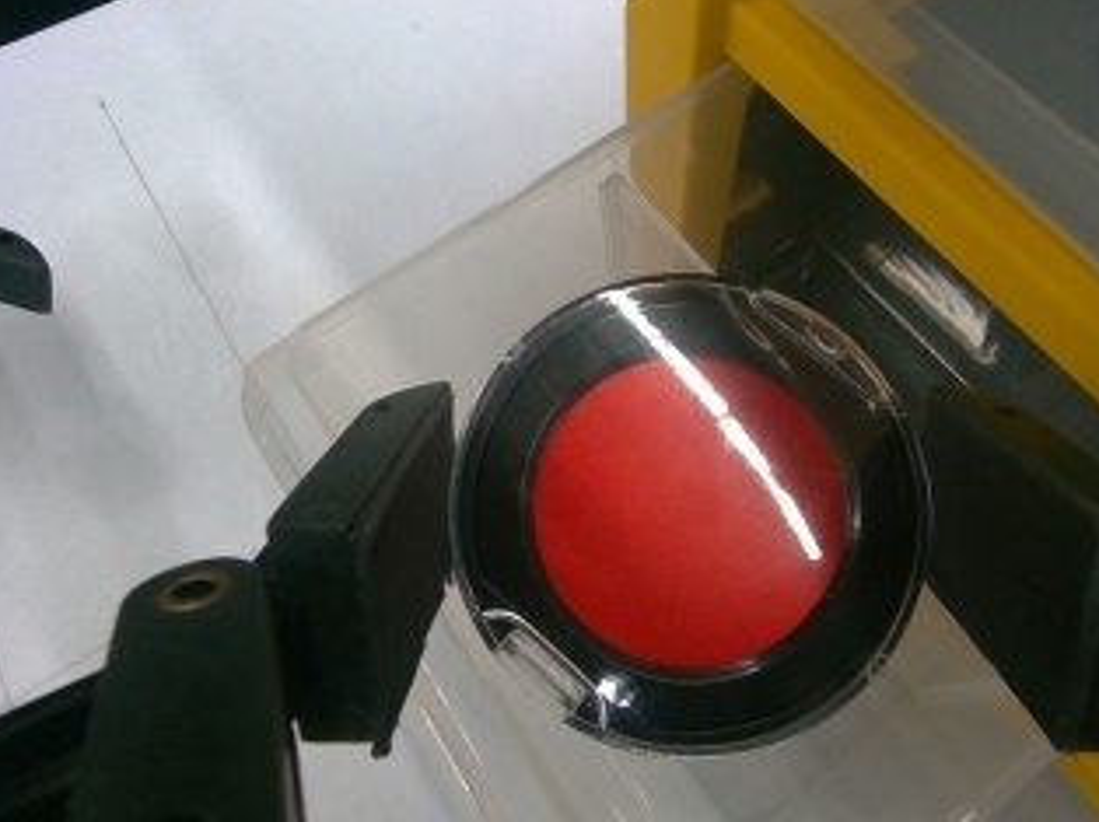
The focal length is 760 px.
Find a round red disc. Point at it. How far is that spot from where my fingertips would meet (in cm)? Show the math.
Where the fingertips would meet: pixel (674, 445), depth ≈ 11.2 cm
Round red disc: pixel (691, 491), depth ≈ 8.2 cm
Ahead = object depth - fingertip depth = 8.2 - 11.2 = -3.0 cm
Right of the fingertips ≈ -0.1 cm
Down from the fingertips ≈ 0.3 cm
Distance = √(ahead² + right² + down²) = √((-3.0)² + (-0.1)² + 0.3²) = 3.0 cm
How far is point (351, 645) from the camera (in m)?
0.067
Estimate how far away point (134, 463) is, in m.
0.229
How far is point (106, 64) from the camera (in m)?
0.295
